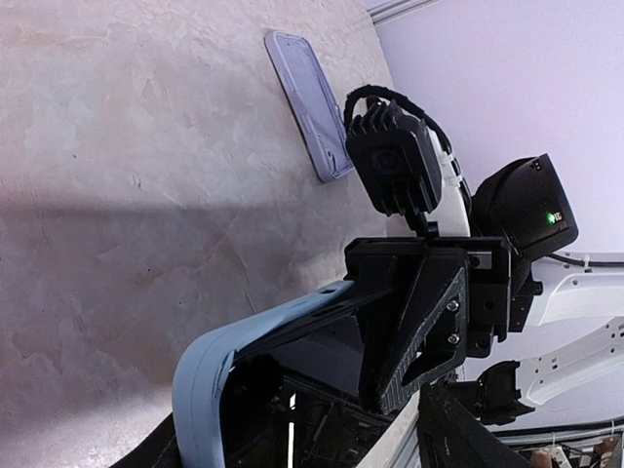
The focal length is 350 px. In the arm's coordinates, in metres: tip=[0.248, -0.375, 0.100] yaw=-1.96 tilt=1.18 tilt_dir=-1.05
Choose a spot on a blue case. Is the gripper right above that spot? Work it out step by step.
Blue case: pixel (210, 374)
Spot straight below the gripper: (156, 383)
Gap right in the picture ≈ -0.039 m, after correcting for the viewing angle (in raw pixels, the point is right of the landing spot)
Gap up in the picture ≈ 0.010 m
Picture right, in the arm's axes = (cos(yaw), sin(yaw)) = (cos(-1.96), sin(-1.96)) = (-0.379, -0.925)
Picture up, in the arm's axes = (-sin(yaw), cos(yaw)) = (0.925, -0.379)
Move = gap right × picture right + gap up × picture up = -0.039 × (-0.379, -0.925) + 0.010 × (0.925, -0.379) = (0.024, 0.032) m
New position = tip + move = (0.248, -0.375) + (0.024, 0.032) = (0.272, -0.343) m
Distance to move = √(0.024² + 0.032²) = 0.040 m
Lined up (within 0.02 m)? 0.040 ≥ 0.02, so no
